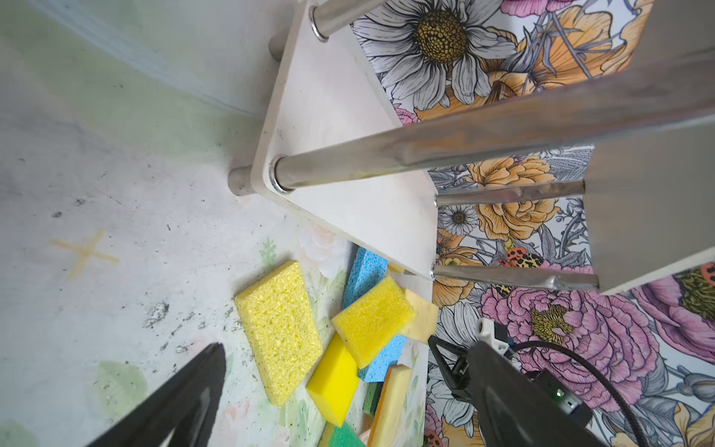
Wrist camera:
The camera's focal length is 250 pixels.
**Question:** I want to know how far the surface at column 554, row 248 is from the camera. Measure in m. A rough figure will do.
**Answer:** Somewhere near 0.74 meters.

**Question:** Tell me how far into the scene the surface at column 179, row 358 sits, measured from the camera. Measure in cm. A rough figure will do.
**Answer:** 20 centimeters.

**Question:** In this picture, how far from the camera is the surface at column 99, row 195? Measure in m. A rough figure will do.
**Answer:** Estimated at 0.16 meters.

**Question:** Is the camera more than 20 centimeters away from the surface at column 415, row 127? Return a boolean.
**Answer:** false

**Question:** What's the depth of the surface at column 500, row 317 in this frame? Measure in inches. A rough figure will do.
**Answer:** Estimated at 29 inches.

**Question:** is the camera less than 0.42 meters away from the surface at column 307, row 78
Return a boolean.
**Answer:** true

